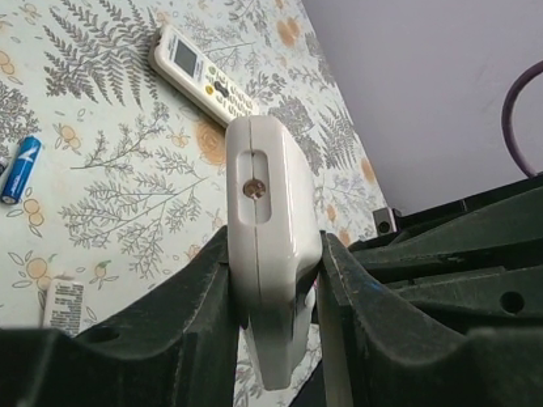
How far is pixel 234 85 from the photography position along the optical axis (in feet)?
1.599

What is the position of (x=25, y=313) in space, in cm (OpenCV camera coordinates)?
(-13.2, 5.9, 28.2)

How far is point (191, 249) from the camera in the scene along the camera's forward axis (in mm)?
405

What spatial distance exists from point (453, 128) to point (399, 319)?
2.464ft

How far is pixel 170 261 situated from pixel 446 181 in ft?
1.811

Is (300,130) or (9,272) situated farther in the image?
(300,130)

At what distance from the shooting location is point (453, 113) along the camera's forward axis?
2.521 feet

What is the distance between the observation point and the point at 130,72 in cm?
40.7

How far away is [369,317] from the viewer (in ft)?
0.276

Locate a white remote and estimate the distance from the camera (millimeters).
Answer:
(270, 203), 114 millimeters

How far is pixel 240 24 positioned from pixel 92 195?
1.065 feet

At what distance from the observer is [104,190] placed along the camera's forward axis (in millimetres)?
351

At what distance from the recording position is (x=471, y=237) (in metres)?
0.196

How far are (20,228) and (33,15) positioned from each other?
0.152 meters

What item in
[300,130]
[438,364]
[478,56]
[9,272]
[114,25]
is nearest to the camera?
[438,364]

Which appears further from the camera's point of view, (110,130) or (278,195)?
(110,130)

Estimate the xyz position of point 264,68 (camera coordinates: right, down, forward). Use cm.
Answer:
(-0.7, -15.9, 60.0)

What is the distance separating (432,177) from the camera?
0.810 meters
